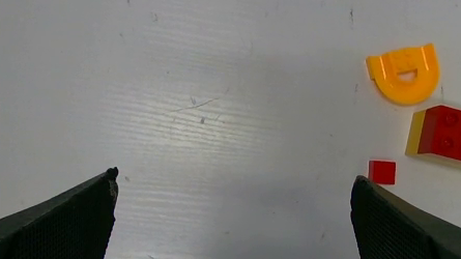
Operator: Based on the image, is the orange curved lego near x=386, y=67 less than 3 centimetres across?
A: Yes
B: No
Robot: B
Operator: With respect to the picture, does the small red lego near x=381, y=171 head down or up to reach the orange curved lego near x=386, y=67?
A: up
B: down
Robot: A
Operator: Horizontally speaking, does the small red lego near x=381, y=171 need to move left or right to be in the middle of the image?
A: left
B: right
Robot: A
